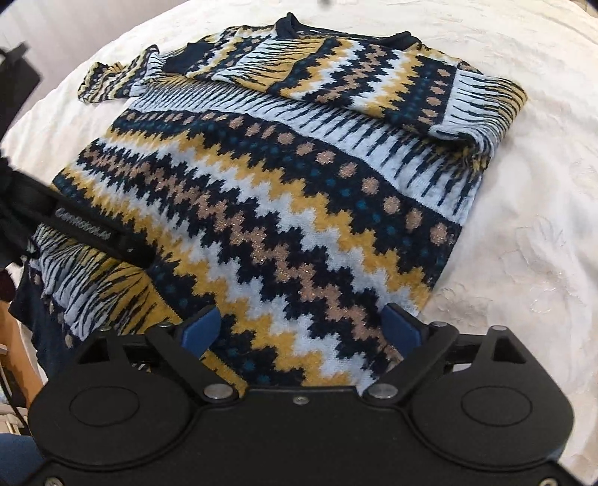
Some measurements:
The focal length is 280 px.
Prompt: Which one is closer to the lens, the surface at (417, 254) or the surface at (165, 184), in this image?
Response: It looks like the surface at (417, 254) is nearer.

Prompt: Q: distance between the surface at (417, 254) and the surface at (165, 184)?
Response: Around 7.2 inches.

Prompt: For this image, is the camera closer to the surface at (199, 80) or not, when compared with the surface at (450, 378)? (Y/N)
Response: N

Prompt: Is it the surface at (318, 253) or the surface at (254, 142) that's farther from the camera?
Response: That's the surface at (254, 142).

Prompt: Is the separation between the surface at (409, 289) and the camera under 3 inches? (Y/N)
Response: N

